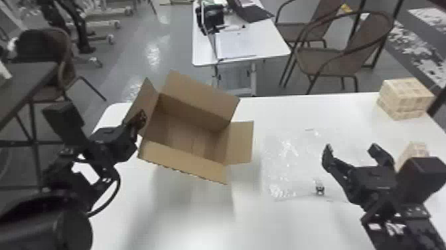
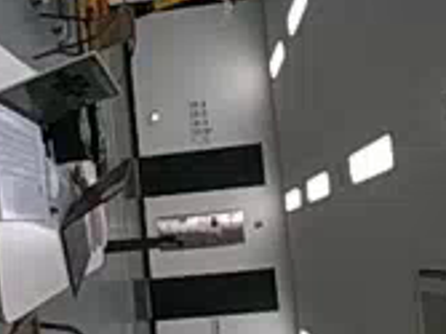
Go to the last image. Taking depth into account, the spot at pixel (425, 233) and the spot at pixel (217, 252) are 3.57 m apart.
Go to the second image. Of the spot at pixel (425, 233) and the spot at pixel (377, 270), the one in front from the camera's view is the spot at pixel (425, 233).
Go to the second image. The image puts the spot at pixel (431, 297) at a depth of 4.16 m.
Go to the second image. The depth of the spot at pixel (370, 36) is 5.01 m.
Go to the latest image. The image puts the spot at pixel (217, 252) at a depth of 7.39 m.
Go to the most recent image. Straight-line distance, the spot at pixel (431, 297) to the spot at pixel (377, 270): 1.02 m.
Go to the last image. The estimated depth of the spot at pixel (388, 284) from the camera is 4.96 m.
